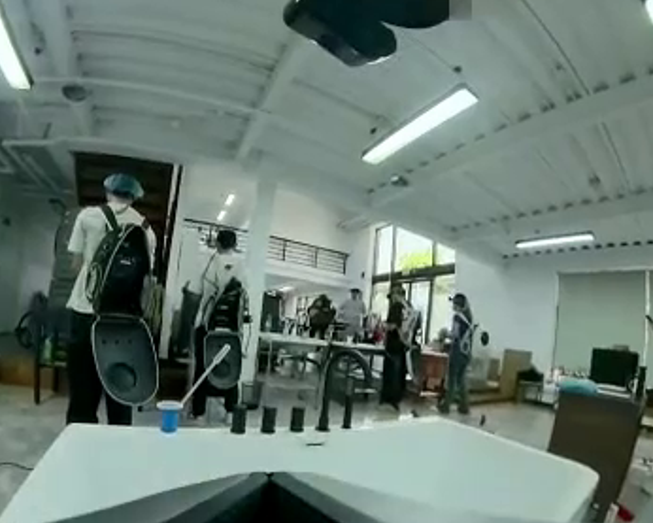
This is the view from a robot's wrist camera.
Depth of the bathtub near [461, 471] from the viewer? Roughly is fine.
Approx. 0.9m.

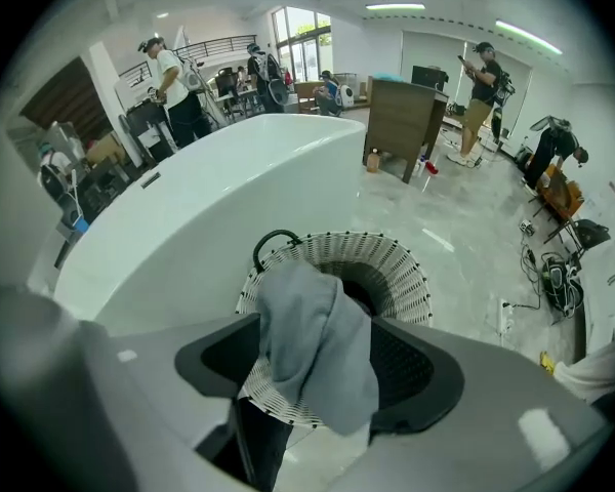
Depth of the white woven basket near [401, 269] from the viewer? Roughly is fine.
Approx. 0.4m.

